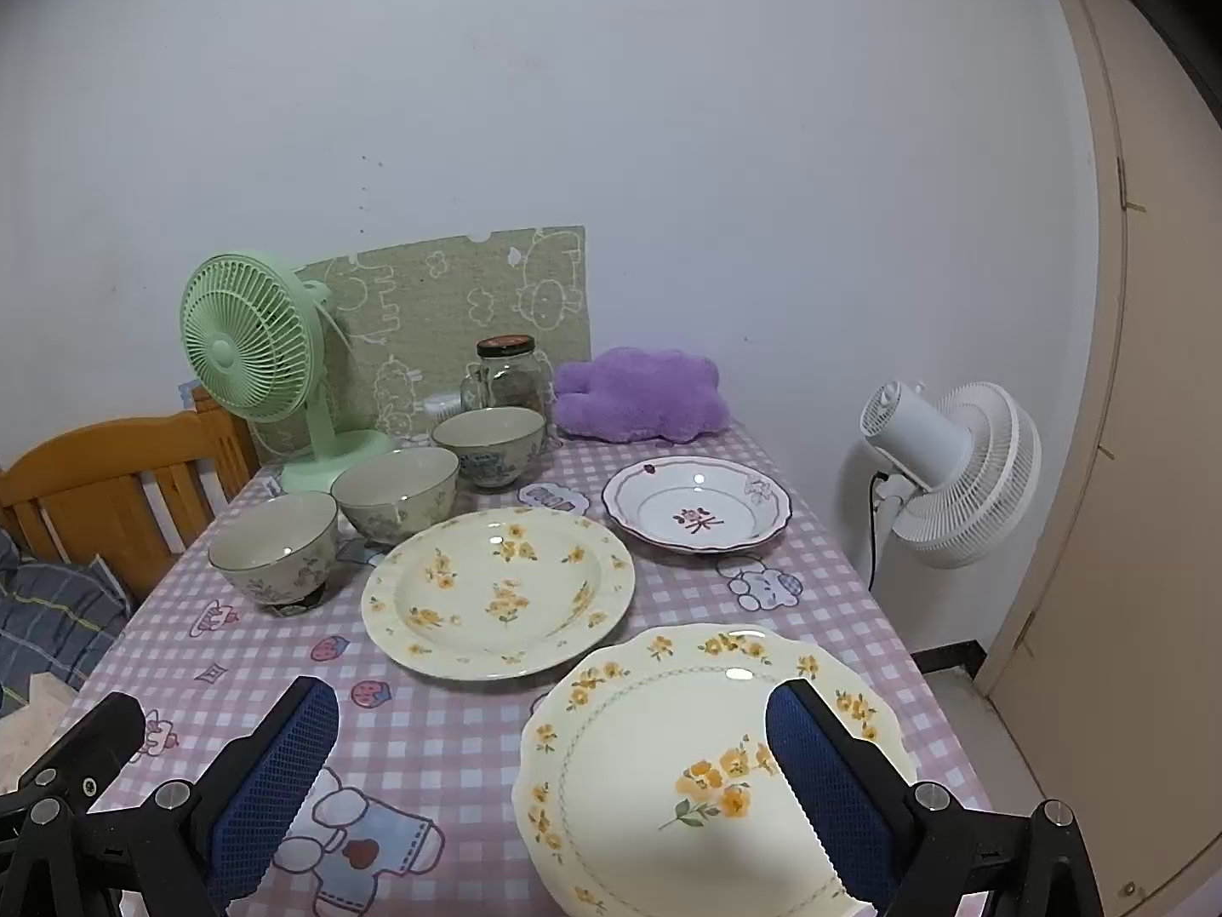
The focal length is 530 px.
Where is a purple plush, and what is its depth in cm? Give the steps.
Pixel: (628, 394)
Edge pixels: (556, 395), (719, 395)
Span in the image = 719 - 556 = 163 px
Real span ≈ 21.4 cm
Distance = focal length × real span / span in the image = 530 × 21.4 / 163 = 69.6 cm
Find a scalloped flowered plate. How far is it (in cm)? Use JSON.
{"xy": [661, 821], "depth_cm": 24.7}
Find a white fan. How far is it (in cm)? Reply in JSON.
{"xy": [968, 455], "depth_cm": 54.0}
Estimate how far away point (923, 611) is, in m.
0.997
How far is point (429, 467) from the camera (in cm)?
51.7
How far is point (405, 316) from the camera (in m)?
0.674
